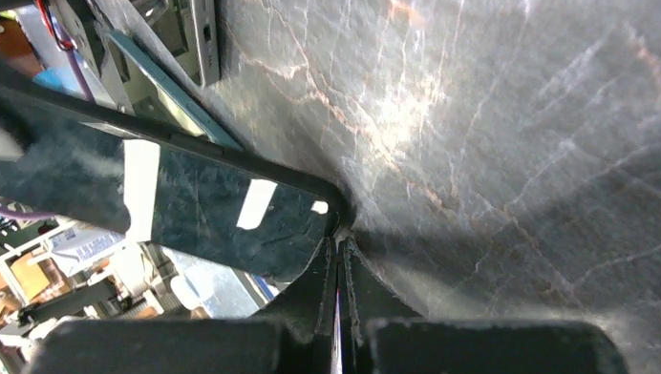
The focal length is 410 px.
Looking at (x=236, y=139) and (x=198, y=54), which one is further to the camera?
(x=236, y=139)

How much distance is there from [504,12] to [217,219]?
117mm

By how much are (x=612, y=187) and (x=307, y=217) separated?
9.4cm

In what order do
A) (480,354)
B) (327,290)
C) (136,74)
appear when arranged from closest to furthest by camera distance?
(480,354) → (327,290) → (136,74)

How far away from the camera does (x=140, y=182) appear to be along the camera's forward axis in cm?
14.6

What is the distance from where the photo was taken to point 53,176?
148 mm

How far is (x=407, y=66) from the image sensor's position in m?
0.088

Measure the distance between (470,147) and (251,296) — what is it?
0.286 metres

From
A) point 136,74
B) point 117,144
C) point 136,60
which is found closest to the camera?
point 117,144

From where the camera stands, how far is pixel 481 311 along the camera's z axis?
0.110m

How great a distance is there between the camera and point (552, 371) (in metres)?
0.031

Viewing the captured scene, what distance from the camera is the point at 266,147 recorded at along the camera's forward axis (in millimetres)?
170

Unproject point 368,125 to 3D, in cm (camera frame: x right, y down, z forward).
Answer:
(1.0, -1.6, 10.9)

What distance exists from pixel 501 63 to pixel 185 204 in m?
0.116

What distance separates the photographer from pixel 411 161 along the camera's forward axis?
10.3 cm

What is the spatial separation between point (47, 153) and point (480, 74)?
141 mm

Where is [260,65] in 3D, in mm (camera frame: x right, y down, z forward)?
(-23, -40, 139)

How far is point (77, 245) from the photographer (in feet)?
1.732

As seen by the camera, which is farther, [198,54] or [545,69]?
[198,54]

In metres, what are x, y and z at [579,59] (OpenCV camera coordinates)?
(0.037, -0.019, 0.061)

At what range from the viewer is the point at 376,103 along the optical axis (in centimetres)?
10.2

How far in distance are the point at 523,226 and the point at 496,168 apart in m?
0.014
